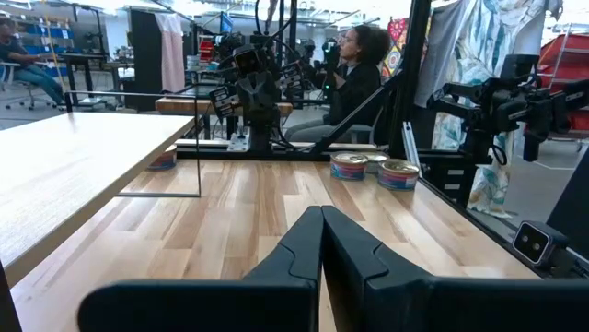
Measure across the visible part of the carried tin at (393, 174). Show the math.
Physical size: about 8.0 cm
Endpoints: (378, 174), (418, 174)
Size in pixels = 418 - 378 = 40 px
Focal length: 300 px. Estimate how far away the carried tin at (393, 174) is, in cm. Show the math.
Distance = focal length * physical size / size in pixels = 300 * 8.0 / 40 = 60.0 cm
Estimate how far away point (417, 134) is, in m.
3.632
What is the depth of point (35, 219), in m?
0.174
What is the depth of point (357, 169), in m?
0.656
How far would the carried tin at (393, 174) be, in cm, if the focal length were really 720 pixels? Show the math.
Distance = focal length * physical size / size in pixels = 720 * 8.0 / 40 = 144.0 cm
